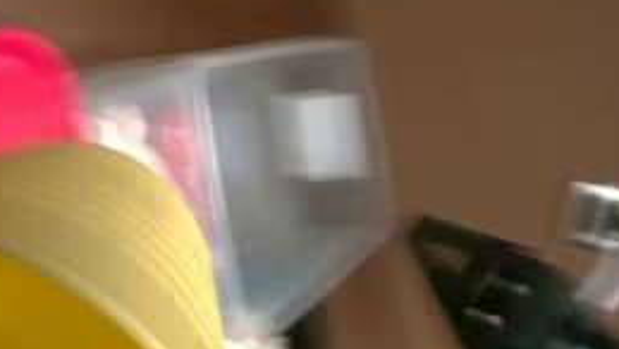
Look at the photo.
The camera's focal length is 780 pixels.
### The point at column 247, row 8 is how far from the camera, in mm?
Roughly 795 mm.

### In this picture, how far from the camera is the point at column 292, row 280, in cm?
Roughly 58.6 cm.

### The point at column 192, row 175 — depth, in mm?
Roughly 481 mm.

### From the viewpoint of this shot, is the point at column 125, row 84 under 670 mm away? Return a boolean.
True

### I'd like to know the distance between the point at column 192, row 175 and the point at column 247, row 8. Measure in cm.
Roughly 35.8 cm.

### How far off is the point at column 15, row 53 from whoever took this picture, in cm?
Roughly 45.9 cm.

